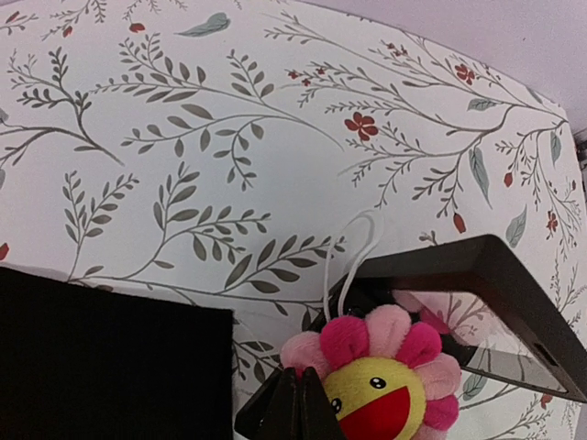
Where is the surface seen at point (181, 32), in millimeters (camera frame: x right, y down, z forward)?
(-56, -92, 129)

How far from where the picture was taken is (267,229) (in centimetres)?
11.9

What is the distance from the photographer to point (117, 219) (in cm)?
10.8

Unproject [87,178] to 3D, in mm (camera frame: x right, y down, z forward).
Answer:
(-84, -16, 108)

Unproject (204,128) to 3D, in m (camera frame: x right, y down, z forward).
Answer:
(-0.037, -0.037, 0.122)

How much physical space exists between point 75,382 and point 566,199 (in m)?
0.30

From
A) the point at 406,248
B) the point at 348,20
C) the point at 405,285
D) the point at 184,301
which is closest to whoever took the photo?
the point at 405,285

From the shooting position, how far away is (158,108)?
119 mm

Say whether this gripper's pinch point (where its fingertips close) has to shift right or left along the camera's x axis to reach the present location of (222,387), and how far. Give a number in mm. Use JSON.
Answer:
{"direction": "left", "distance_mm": 28}

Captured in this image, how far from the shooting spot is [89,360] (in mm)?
93

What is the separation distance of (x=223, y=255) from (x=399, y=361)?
0.07m

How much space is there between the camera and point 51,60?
0.11 meters

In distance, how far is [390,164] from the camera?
135 millimetres

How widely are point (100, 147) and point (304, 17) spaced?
0.397 ft

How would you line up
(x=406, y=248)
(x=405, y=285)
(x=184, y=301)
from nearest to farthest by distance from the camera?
(x=405, y=285), (x=184, y=301), (x=406, y=248)

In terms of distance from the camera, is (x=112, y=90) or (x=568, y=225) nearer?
(x=112, y=90)

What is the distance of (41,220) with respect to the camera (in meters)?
0.10

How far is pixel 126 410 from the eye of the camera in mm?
92

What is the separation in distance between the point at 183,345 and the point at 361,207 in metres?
0.09

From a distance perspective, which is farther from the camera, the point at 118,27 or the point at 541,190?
the point at 541,190

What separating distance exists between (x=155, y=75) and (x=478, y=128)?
0.563ft

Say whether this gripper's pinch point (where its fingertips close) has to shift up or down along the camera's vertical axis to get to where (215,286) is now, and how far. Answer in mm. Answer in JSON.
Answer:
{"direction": "up", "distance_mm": 28}

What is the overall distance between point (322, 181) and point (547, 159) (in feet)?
0.56

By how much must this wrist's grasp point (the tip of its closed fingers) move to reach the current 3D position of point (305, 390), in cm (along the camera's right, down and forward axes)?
(0.2, -0.6, -1.7)

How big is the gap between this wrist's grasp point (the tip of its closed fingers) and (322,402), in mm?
25

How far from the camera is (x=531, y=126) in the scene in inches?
6.62
